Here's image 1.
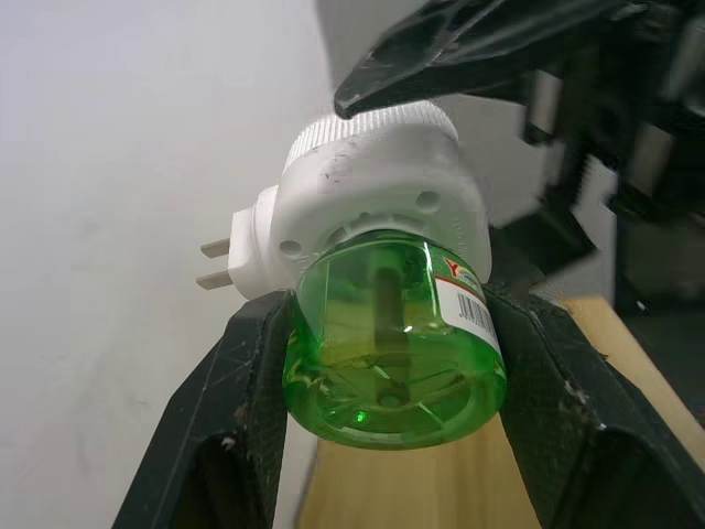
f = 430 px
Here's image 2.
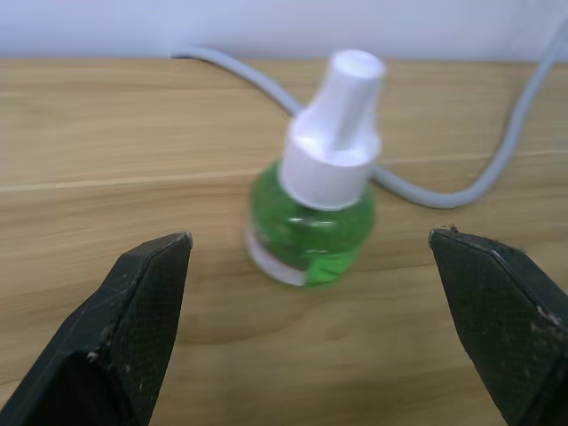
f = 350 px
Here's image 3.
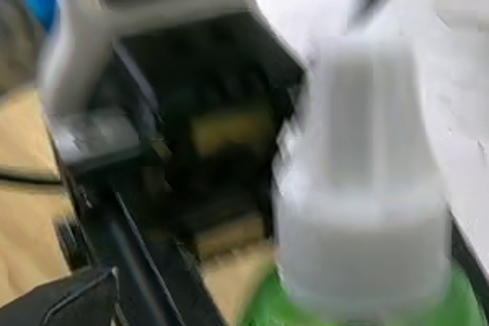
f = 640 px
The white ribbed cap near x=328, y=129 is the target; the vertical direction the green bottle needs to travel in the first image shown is up.
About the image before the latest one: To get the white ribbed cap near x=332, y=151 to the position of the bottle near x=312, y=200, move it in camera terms 0.4cm left, 1.2cm down and 1.3cm forward.
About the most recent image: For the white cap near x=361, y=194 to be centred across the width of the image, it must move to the left.
